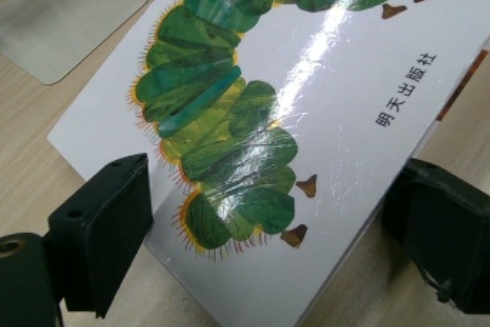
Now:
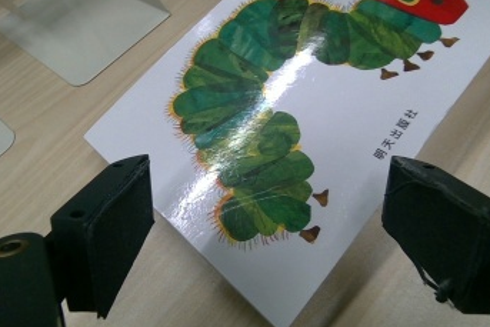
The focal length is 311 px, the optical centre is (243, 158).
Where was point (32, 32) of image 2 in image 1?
[13, 35]
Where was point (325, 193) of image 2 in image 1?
[312, 180]
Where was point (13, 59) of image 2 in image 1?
out of view
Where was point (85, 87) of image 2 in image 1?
[57, 86]
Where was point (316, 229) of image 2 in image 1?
[302, 228]
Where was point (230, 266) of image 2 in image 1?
[198, 280]
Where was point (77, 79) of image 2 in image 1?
[50, 77]
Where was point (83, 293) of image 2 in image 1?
on the gripper
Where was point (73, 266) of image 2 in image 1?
on the gripper
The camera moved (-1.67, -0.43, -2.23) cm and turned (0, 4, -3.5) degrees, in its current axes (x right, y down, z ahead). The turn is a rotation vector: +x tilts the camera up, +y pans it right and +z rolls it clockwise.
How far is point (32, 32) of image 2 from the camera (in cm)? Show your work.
Match in image 1: (13, 35)
Lens distortion: small
Corrected for the turn = (13, 35) rotated by (0, -4, 3.5) degrees = (-14, 13)
Parallax in x = -14 - 32 = -46 px
Pixels from centre = -14 - 243 = -257 px
Depth = (focal length * move right - pixels from centre * move ahead) / parallax = (311 * (-1.67) - (-257) * (-2.23)) / (-46) = (-519.37 - 573.11) / (-46) = -1092.48 / (-46) = 23.7 cm
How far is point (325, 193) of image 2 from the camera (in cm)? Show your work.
Match in image 1: (312, 180)
Lens distortion: small
Corrected for the turn = (312, 180) rotated by (0, -4, 3.5) degrees = (288, 183)
Parallax in x = 288 - 325 = -37 px
Pixels from centre = 288 - 243 = 45 px
Depth = (focal length * move right - pixels from centre * move ahead) / parallax = (311 * (-1.67) - 45 * (-2.23)) / (-37) = (-519.37 - (-100.35)) / (-37) = -419.02 / (-37) = 11.3 cm
